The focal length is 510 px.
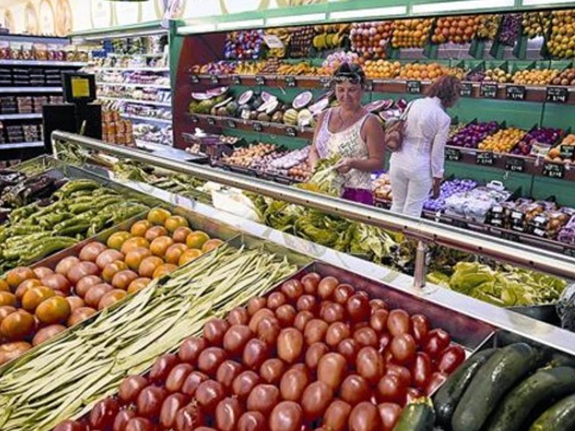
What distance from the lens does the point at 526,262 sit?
1149 mm

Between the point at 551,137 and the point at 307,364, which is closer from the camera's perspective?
the point at 307,364

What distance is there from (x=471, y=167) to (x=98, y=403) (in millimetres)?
4504

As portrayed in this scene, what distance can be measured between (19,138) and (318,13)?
15.5 feet

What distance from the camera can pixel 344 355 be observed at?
55.7 inches

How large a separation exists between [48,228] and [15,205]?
771 mm

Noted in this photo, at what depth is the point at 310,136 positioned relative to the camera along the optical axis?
6290 millimetres

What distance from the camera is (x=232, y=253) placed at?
83.1 inches

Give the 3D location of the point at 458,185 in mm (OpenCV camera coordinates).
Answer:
(1673, -294, 4972)

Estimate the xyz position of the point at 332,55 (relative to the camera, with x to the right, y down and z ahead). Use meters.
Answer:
(0.56, -1.98, 6.35)

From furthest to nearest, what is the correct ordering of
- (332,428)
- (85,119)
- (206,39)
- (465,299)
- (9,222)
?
(206,39), (85,119), (9,222), (465,299), (332,428)

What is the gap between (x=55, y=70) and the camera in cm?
787

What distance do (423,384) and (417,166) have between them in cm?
306

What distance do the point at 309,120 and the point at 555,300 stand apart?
14.9 ft

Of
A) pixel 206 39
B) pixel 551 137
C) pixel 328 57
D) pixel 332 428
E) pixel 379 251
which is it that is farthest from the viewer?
pixel 206 39

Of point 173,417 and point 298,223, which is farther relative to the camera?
point 298,223

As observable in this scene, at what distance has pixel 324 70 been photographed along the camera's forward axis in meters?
6.15

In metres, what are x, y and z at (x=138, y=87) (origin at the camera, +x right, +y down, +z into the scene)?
(-2.90, -2.49, 10.16)

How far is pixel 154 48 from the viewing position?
9882mm

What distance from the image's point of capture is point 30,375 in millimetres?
1668

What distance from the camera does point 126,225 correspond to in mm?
2547

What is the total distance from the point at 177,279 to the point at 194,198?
3.18 ft

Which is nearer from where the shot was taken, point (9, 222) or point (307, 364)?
point (307, 364)
